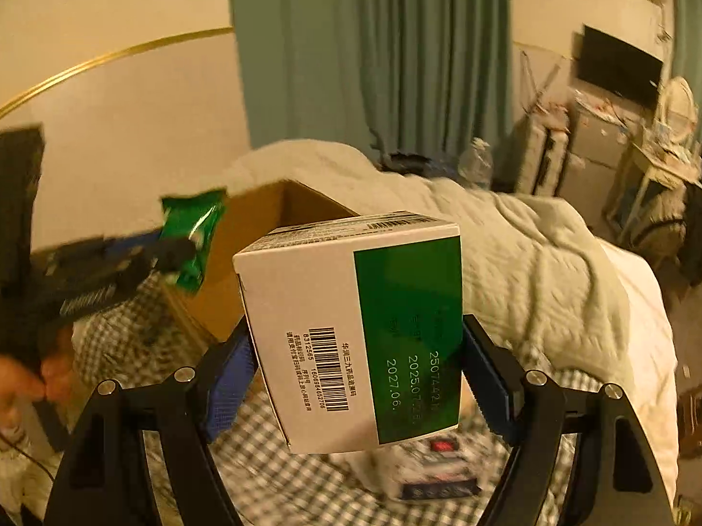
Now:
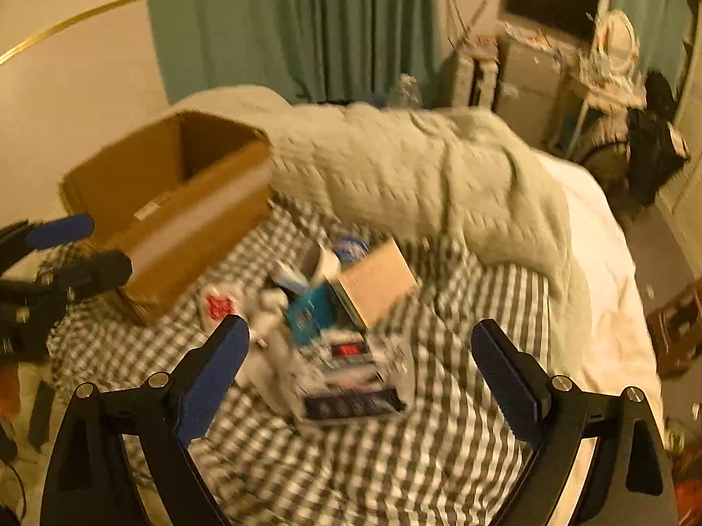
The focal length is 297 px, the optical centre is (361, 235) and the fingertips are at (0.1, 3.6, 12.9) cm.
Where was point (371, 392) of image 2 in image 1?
[458, 481]
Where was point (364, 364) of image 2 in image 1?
[456, 460]
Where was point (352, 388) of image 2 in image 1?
[445, 479]
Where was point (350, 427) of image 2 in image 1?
[431, 506]
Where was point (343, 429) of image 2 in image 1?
[426, 507]
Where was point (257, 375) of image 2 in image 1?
[354, 458]
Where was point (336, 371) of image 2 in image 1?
[433, 465]
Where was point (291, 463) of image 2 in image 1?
out of view
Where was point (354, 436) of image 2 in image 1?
[435, 513]
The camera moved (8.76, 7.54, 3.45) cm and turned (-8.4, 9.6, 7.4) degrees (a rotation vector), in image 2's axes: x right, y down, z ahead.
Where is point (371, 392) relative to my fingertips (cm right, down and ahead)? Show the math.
In image 1: (458, 481)
Lens distortion: too large to triangulate
Depth: about 25.3 cm
Right of the camera: about 1.0 cm
Down from the camera: about 14.9 cm
Offset = (right, down, depth) - fingertips = (1.0, 14.9, 25.3) - (0.1, 3.6, 12.9) = (0.9, 11.3, 12.4) cm
Between the fingers? no
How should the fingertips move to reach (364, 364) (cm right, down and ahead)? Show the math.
In image 1: (456, 460)
Lens distortion: too large to triangulate
Depth: about 27.5 cm
Right of the camera: about 0.3 cm
Down from the camera: about 12.9 cm
Offset = (right, down, depth) - fingertips = (0.3, 12.9, 27.5) - (0.1, 3.6, 12.9) = (0.2, 9.3, 14.6) cm
Between the fingers? no
